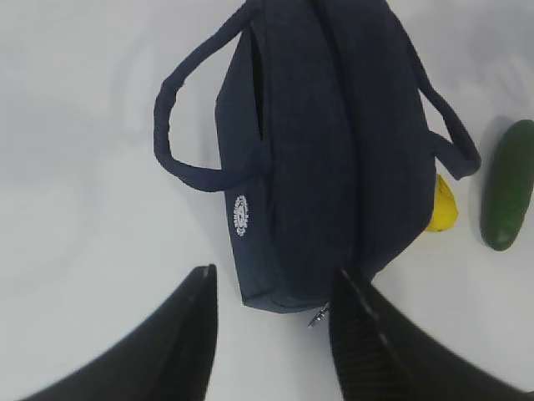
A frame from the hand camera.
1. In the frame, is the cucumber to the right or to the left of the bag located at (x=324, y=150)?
Right
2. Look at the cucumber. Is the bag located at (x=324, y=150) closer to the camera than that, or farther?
Closer
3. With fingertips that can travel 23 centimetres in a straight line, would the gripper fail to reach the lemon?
Yes
